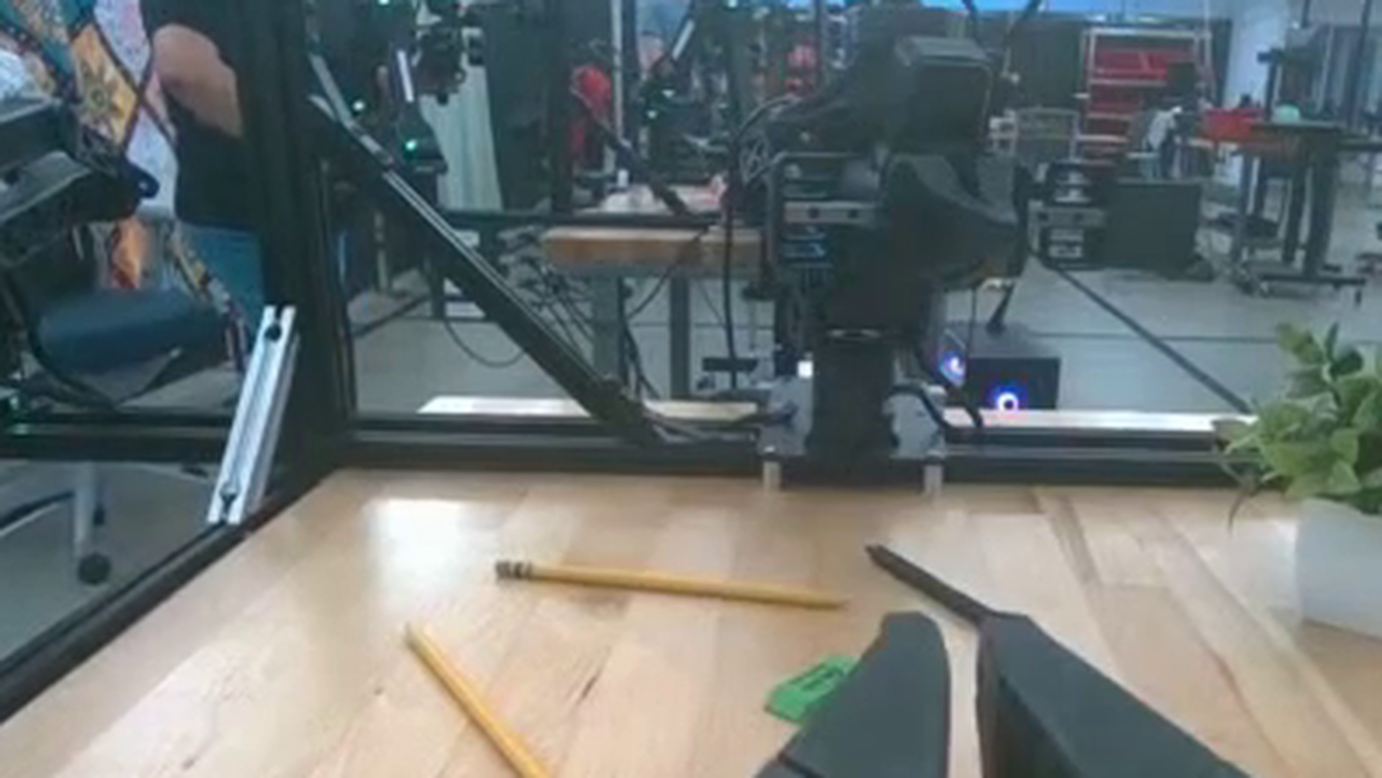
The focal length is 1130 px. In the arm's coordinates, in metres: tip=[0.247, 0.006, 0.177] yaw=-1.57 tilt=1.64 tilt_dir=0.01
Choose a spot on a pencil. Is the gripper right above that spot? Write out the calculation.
Pencil: pixel (463, 692)
Where the gripper would land: below the picture
Offset right in the picture ≈ -0.175 m
Offset up in the picture ≈ 0.330 m
Picture right, in the arm's axes = (cos(yaw), sin(yaw)) = (cos(-1.57), sin(-1.57)) = (0.001, -1.000)
Picture up, in the arm's axes = (-sin(yaw), cos(yaw)) = (1.000, 0.001)
Move = offset right · picture right + offset up · picture up = -0.175 · (0.001, -1.000) + 0.330 · (1.000, 0.001) = (0.330, 0.175) m
Target = tip + move = (0.247, 0.006) + (0.330, 0.175) = (0.577, 0.181) m
Length of the move = √(0.330² + 0.175²) = 0.374 m
Lined up (within 0.02 m)? 0.374 ≥ 0.02, so no
